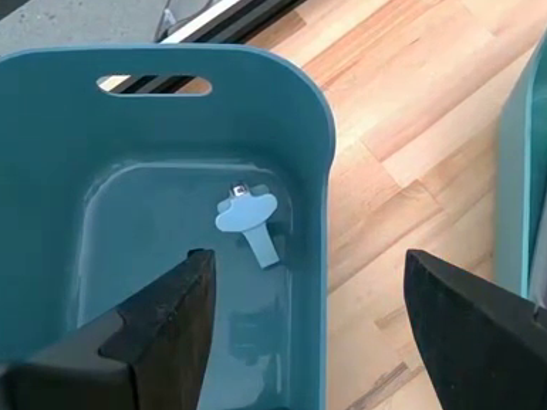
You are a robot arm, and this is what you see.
Operator: Is the fingertip distance to the blue rounded plastic bin near (77, 176) shorter than 0.1 meters? (yes/no)
Robot: No.
